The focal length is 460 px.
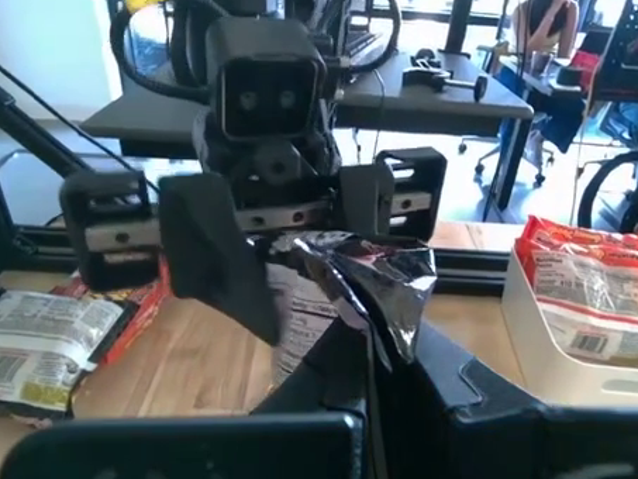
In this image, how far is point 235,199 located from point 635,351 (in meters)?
0.42

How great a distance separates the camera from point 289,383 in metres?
0.07

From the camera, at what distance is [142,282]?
0.23m

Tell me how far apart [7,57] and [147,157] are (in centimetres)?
298.8

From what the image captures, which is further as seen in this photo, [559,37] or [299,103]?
[559,37]

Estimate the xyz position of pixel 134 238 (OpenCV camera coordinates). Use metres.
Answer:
(-0.082, 0.000, 0.206)

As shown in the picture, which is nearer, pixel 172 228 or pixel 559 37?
pixel 172 228

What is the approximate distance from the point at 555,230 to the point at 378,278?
448 mm

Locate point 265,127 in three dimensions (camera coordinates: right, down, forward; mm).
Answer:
(-25, -54, 221)

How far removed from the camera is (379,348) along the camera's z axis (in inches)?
3.47

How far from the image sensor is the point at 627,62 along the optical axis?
6.071 feet

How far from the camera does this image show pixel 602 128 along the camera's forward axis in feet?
10.40

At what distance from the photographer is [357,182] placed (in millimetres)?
213

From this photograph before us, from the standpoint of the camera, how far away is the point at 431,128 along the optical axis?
80.0cm

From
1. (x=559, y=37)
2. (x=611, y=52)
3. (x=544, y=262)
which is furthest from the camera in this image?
(x=559, y=37)

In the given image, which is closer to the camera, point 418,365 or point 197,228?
point 418,365

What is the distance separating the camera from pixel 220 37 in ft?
0.68

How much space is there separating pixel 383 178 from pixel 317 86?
53 millimetres

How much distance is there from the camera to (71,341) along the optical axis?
0.38m

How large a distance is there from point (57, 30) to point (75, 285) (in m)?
3.17

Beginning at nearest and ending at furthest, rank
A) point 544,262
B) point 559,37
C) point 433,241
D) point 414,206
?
point 414,206
point 544,262
point 433,241
point 559,37

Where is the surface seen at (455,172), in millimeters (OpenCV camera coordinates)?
(920, -449, 3039)

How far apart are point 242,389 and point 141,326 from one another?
0.12m
